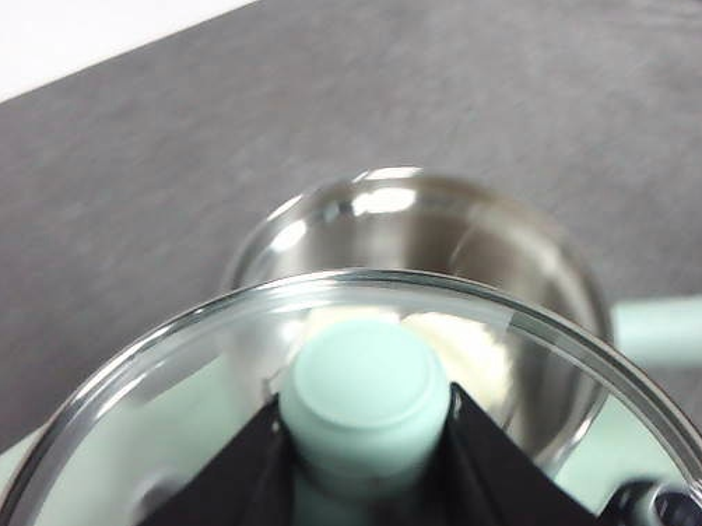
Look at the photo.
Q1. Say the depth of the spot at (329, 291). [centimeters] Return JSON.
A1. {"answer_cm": 17.5}

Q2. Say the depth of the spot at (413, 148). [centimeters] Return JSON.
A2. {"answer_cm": 54.7}

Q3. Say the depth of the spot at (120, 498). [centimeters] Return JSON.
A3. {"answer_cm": 15.3}

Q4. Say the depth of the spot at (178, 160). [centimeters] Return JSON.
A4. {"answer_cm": 52.6}

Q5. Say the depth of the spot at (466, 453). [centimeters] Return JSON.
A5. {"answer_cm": 9.1}

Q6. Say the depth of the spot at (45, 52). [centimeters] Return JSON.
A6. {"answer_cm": 57.3}

